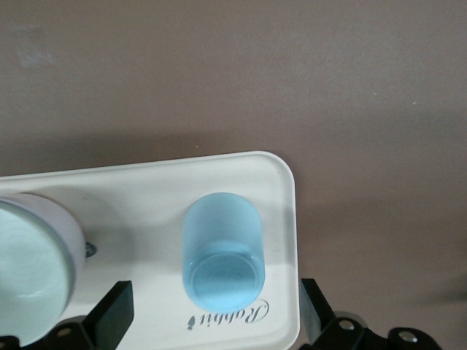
[request] How far does the TCP still need to travel forward to reach the level of the tray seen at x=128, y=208, in inches? Roughly is fine. Tell me briefly.
[reply] 4 inches more.
[request] Is the gap between the fingertips and the blue cup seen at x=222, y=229 smaller than 1 inch?
[reply] no
[request] State the lateral offset of the tray with respect to the gripper tips. Answer in inches. Roughly is fine. Tell me briefly.
[reply] Approximately 3 inches to the left.
